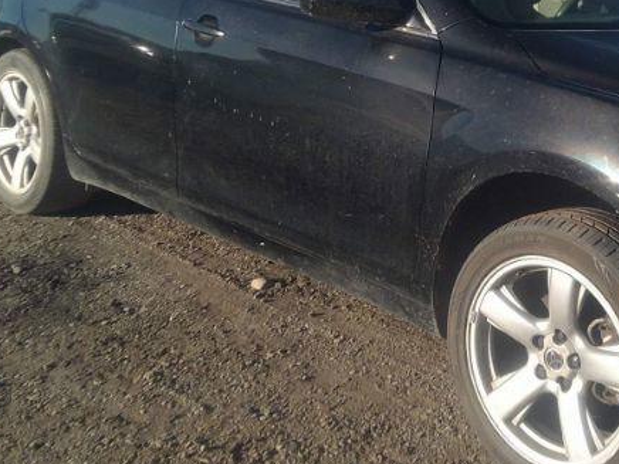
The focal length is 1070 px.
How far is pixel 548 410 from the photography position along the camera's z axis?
9.54 ft

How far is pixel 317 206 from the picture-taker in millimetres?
3424

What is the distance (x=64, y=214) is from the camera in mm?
4916

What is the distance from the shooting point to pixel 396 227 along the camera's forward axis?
3181mm

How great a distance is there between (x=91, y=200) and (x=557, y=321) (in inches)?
110

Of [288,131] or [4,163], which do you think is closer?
[288,131]

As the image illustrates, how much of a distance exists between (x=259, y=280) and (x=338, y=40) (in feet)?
3.92

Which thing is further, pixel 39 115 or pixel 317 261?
pixel 39 115

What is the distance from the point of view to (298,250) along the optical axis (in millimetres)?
3562

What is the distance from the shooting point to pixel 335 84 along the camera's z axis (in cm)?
331

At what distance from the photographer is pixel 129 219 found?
4872 mm

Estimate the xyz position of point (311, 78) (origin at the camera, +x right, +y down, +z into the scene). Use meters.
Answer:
(0.01, -0.48, 3.38)

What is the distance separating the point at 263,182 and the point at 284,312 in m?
0.58

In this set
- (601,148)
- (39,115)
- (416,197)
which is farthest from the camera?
(39,115)

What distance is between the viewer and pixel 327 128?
333 cm

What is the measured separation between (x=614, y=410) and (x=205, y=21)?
1.97 m

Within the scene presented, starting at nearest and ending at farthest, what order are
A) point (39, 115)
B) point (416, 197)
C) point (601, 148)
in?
point (601, 148) < point (416, 197) < point (39, 115)

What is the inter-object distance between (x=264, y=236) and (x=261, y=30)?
691 millimetres

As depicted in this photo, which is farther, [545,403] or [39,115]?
[39,115]

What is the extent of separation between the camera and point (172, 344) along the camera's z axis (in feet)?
12.4

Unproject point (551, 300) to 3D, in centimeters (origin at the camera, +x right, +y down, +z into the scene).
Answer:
(63, 18, 275)

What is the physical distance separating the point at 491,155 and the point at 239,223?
1.18 m

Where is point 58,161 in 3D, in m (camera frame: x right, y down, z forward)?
(-1.02, -0.30, 4.63)
